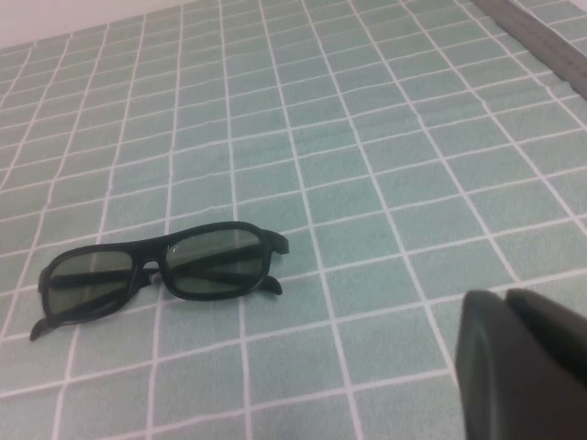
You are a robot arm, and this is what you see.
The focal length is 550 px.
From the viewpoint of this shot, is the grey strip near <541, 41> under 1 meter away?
Yes.
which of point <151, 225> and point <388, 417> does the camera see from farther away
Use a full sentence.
Of point <151, 225> and point <388, 417>, the one farther from the camera is point <151, 225>.
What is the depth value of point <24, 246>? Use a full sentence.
Point <24, 246> appears at a camera distance of 0.401 meters.
